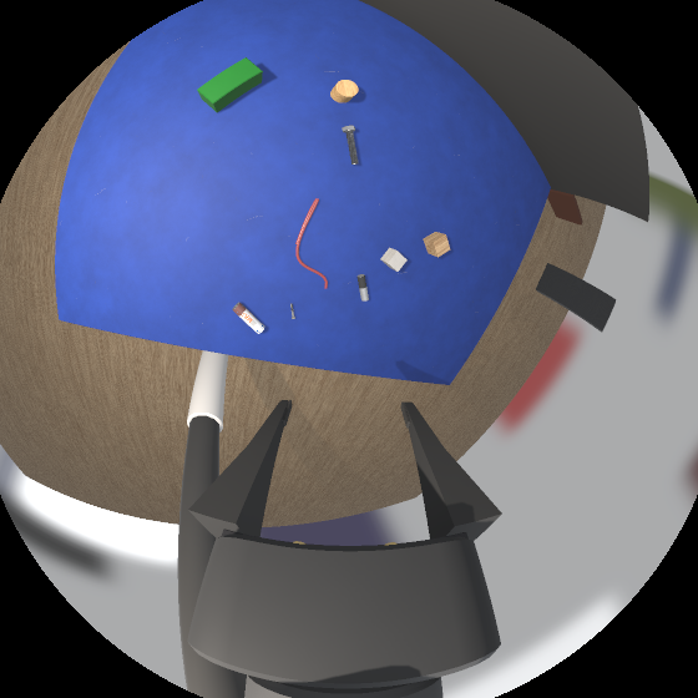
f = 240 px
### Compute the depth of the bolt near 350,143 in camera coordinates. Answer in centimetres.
26.5 centimetres or so.

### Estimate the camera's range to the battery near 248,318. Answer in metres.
I'd say 0.369 metres.

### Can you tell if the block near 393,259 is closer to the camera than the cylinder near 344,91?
No.

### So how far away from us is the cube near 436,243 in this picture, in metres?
0.392 metres.

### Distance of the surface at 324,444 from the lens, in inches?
84.4 inches, roughly.

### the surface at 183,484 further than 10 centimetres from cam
Yes.

